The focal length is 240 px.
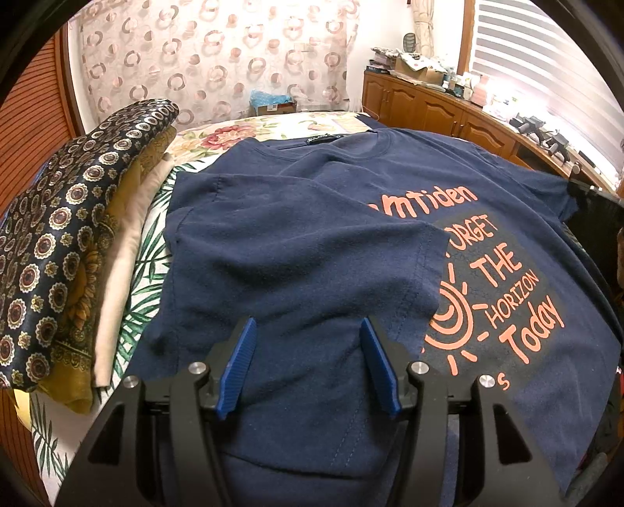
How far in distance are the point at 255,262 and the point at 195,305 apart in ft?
0.127

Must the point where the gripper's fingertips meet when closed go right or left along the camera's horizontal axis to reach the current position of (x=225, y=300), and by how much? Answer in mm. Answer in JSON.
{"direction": "left", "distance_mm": 42}

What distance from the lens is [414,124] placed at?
141.6 centimetres

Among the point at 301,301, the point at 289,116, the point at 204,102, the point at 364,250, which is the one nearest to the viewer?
the point at 301,301

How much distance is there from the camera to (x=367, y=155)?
0.817 feet

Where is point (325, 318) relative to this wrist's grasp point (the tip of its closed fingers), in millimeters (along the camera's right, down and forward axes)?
(8, -5, -14)

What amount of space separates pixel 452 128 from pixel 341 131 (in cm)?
74.5

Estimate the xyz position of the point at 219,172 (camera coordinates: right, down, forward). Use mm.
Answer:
(-87, -83, 207)

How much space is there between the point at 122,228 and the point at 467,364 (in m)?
0.253

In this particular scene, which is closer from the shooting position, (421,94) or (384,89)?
(421,94)

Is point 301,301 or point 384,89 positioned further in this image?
point 384,89

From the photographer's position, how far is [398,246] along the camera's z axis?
150 millimetres

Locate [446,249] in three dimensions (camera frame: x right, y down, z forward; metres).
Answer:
(0.101, -0.008, 0.158)

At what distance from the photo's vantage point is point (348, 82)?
1.686 meters

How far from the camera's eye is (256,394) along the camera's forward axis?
9.5 centimetres

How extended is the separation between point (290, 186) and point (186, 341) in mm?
137

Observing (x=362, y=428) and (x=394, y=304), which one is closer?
(x=362, y=428)

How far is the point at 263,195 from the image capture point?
0.579 feet

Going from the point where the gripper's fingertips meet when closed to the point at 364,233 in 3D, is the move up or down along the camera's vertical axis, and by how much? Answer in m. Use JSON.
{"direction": "up", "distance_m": 0.051}

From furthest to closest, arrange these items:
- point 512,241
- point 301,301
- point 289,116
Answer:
point 289,116 > point 512,241 > point 301,301

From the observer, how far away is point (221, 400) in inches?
2.43

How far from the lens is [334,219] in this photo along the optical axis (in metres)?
0.162

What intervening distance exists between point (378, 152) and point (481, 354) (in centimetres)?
24.0

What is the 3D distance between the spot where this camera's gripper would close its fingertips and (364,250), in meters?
0.053

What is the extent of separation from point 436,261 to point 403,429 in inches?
4.30

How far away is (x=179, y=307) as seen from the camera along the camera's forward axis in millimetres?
105

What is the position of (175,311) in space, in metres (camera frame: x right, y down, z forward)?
(-0.067, 0.026, 0.105)
